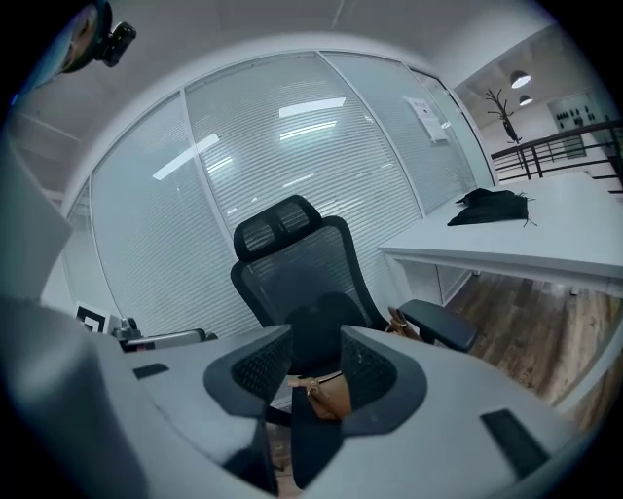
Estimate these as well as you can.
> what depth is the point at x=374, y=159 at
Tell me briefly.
75.9 centimeters from the camera.
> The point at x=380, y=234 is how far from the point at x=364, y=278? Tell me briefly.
That's roughly 26.2 centimeters.
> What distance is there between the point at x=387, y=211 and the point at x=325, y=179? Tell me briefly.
Approximately 40.3 centimeters.
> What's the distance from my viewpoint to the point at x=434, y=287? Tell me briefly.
Looks like 89.5 centimeters.
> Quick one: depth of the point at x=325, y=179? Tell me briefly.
It's about 71.7 centimeters away.
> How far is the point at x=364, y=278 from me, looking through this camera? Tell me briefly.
Its depth is about 78.0 centimeters.
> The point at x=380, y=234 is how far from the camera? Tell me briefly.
The camera is 78.3 centimeters from the point at x=380, y=234.
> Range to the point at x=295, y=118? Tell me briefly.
About 66.6 centimeters.
